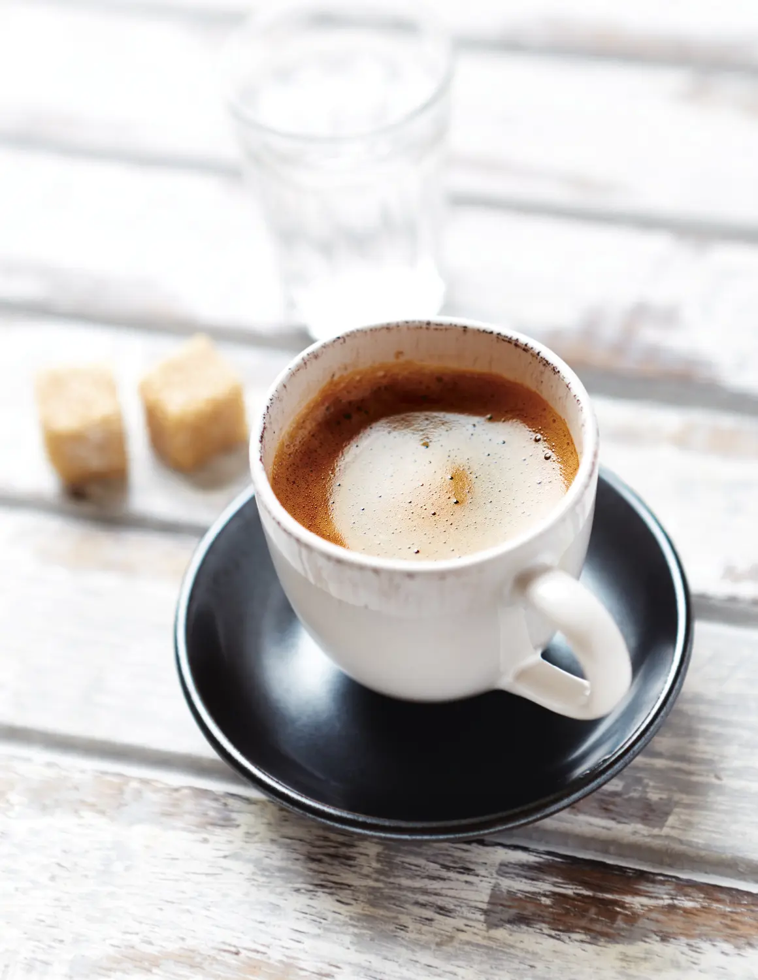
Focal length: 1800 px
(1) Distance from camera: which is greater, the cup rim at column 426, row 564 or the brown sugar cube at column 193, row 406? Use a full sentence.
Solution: Given the cup rim at column 426, row 564 and the brown sugar cube at column 193, row 406, the farther one from the lens is the brown sugar cube.
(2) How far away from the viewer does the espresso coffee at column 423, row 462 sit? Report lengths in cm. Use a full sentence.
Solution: The espresso coffee at column 423, row 462 lies at roughly 41.0 cm from the camera.
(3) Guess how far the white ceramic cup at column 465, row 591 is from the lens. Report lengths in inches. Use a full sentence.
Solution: From the lens, the white ceramic cup at column 465, row 591 is about 14.3 in away.
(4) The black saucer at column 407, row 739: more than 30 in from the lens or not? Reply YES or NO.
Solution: NO.
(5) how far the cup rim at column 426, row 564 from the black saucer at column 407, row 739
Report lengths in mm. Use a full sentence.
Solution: Measured in 3D, the distance from the cup rim at column 426, row 564 to the black saucer at column 407, row 739 is 57 mm.
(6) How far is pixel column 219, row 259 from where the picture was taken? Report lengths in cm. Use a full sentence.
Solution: The depth of pixel column 219, row 259 is 55.8 cm.
